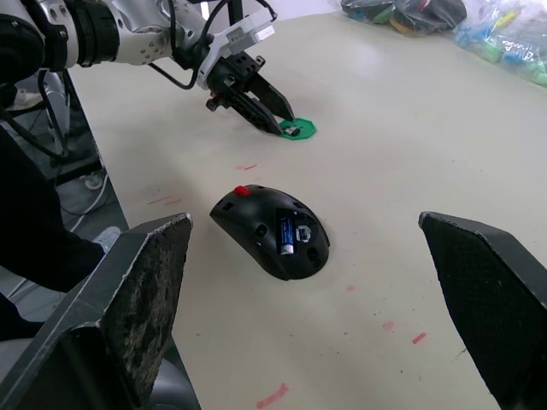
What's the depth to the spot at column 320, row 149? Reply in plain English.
In camera coordinates, the spot at column 320, row 149 has a depth of 379 mm.

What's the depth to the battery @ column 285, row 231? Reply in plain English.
In camera coordinates, the battery @ column 285, row 231 has a depth of 252 mm.

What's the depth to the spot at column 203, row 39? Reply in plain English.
In camera coordinates, the spot at column 203, row 39 has a depth of 369 mm.

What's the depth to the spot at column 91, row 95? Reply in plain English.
In camera coordinates, the spot at column 91, row 95 has a depth of 514 mm.

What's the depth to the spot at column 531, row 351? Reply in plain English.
In camera coordinates, the spot at column 531, row 351 has a depth of 61 mm.

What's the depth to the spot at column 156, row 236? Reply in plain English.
In camera coordinates, the spot at column 156, row 236 has a depth of 76 mm.

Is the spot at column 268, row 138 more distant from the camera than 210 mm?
Yes

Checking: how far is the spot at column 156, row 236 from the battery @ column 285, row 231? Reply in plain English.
Between the spot at column 156, row 236 and the battery @ column 285, row 231, the distance is 180 mm.

